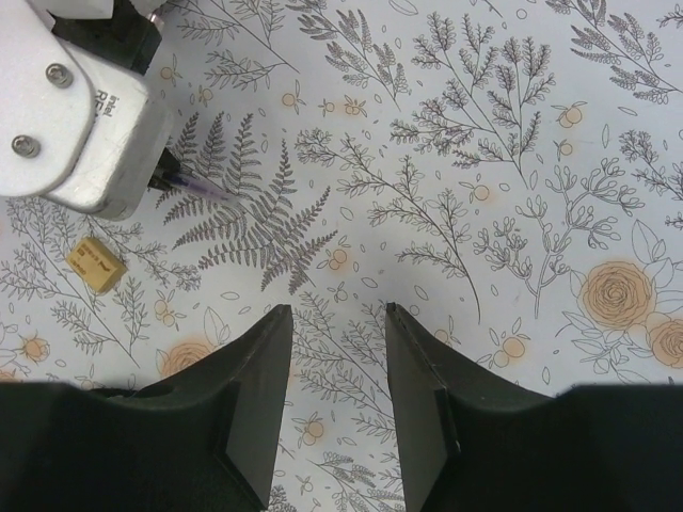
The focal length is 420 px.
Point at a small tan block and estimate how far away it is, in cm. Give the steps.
Location: (91, 260)
Opposite edges: (76, 245), (114, 283)
Size in the image = sqrt((114 - 76)^2 + (283 - 245)^2) = 54 px
Real size ≈ 3.5 cm
Depth = focal length * real size / size in the image = 420 * 3.5 / 54 = 27.2 cm
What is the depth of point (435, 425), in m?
0.070
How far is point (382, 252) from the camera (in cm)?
25.8
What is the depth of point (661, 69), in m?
0.238
